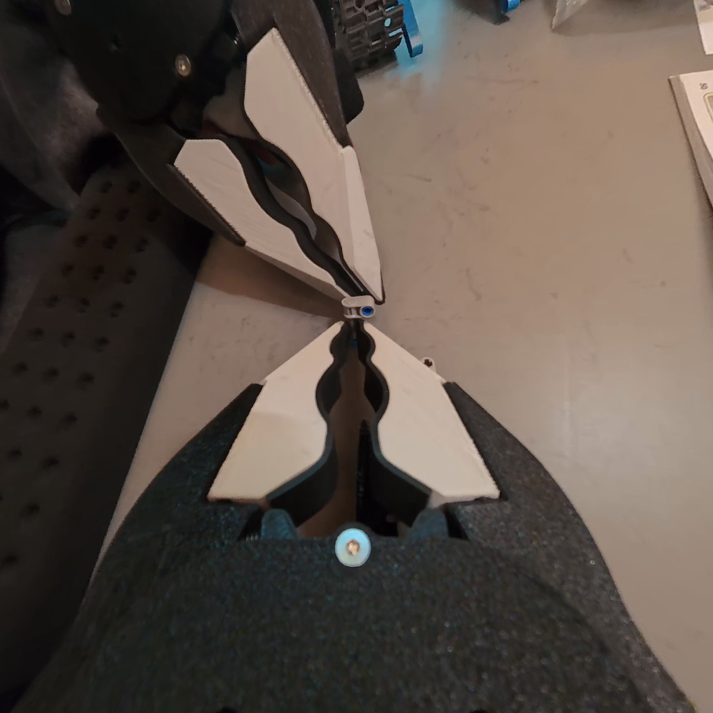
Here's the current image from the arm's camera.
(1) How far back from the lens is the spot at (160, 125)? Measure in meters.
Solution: 0.119 m or so.
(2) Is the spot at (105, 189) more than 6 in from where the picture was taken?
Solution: Yep.
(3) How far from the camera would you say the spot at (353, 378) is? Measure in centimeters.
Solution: The camera is 15.4 cm from the spot at (353, 378).
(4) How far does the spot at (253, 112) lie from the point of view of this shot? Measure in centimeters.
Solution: It's roughly 11.1 cm from the lens.
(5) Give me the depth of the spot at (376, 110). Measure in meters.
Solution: Looks like 0.206 m.
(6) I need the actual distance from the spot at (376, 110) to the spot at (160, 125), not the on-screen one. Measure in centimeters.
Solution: approx 14.9 cm
